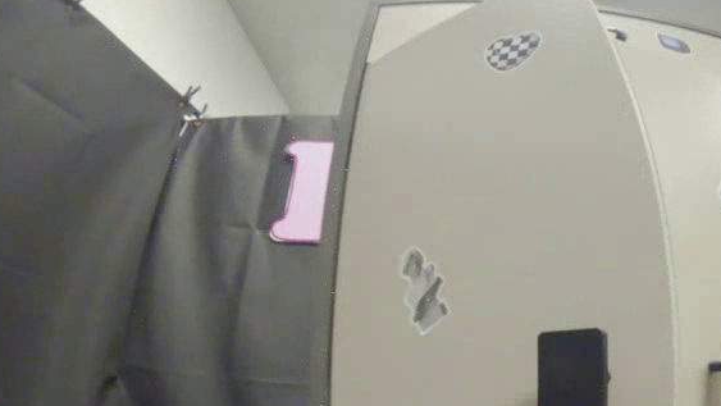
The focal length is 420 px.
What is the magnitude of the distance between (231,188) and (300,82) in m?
2.038

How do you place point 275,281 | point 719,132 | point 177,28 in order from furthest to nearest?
point 177,28 > point 275,281 > point 719,132

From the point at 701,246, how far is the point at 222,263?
0.928 metres

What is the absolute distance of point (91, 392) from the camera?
2.165 feet

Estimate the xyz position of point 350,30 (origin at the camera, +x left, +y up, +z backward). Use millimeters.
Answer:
(107, 1203, -2303)

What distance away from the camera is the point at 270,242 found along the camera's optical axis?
96.9 centimetres

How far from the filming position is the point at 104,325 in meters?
0.766

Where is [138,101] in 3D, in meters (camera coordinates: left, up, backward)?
(0.653, 0.371, -1.053)

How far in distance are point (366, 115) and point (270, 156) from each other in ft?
2.540

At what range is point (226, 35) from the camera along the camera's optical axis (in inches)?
83.27

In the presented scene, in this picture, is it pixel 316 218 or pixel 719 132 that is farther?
pixel 316 218

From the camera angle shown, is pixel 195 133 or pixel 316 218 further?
pixel 195 133

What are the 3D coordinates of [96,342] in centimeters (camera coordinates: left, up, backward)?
(60.8, -29.8, -73.1)

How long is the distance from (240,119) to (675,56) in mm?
1141

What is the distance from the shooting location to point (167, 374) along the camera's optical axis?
767mm

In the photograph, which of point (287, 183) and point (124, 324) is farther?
point (287, 183)

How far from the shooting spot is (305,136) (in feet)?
3.914

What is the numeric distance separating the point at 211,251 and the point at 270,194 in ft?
0.744

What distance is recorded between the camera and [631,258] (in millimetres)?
161

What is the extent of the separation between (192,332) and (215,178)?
18.91 inches

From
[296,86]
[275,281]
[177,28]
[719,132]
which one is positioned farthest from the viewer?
[296,86]

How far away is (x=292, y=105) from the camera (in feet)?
10.310

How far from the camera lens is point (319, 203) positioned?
101.5 cm
